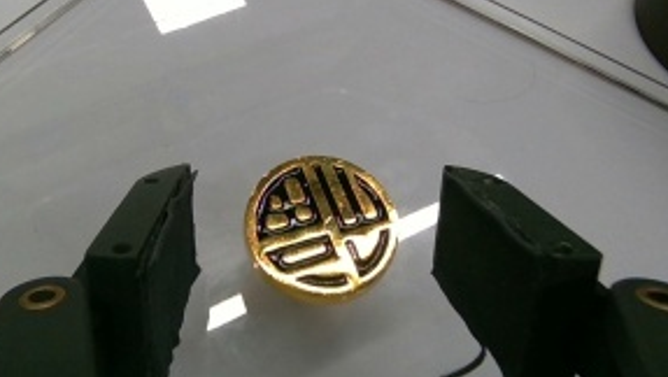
[INFO] nearest to cam (the gold knob|the point at (203, 294)): gold knob
[INFO] dist the point at (629, 19) to the point at (657, 168) (millimeters): 69
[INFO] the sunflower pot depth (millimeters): Not in view.
[INFO] the point at (275, 138) camera depth (millimeters): 160
